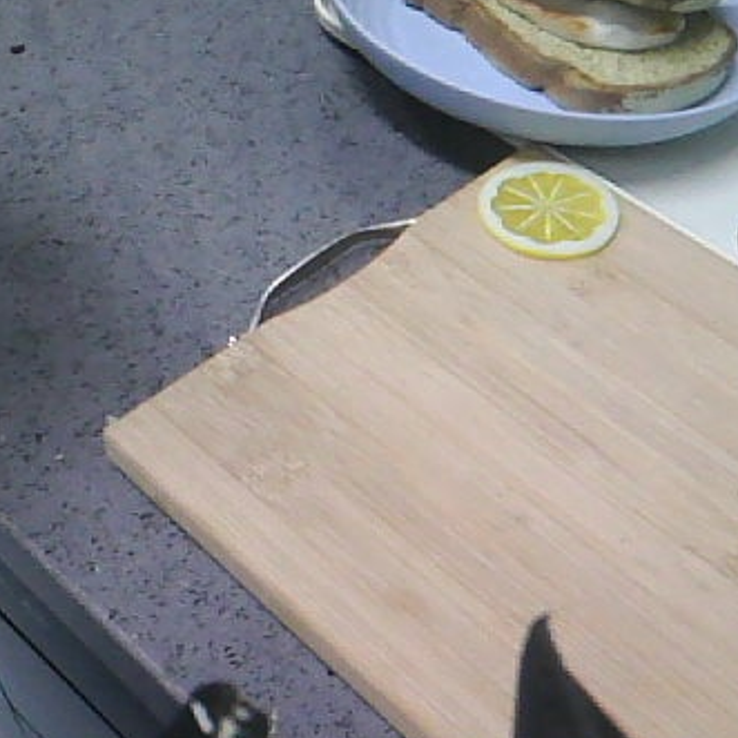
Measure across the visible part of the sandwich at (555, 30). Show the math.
Actual size ~ 12.8 cm
Endpoints: (458, 30), (730, 30)
Size in the image = 730 - 458 = 272 px
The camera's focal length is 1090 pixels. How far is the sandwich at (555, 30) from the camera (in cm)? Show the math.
Depth = focal length * actual size / size in the image = 1090 * 12.8 / 272 = 51.3 cm
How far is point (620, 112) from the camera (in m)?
0.489
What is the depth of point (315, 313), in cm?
41.7
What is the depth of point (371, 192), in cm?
48.6
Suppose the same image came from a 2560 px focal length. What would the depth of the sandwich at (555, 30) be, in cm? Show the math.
Depth = focal length * actual size / size in the image = 2560 * 12.8 / 272 = 120.5 cm
